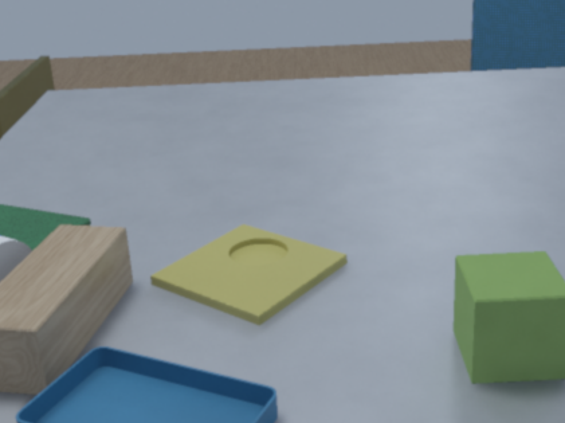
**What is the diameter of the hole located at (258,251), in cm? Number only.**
4.8

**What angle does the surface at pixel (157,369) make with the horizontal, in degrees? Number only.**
90

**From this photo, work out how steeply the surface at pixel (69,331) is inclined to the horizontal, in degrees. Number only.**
90

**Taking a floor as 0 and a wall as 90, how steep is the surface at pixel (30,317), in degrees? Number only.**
0

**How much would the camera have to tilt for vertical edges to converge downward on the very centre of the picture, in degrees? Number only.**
66

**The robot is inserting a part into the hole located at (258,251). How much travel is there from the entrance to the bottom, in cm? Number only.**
0.6

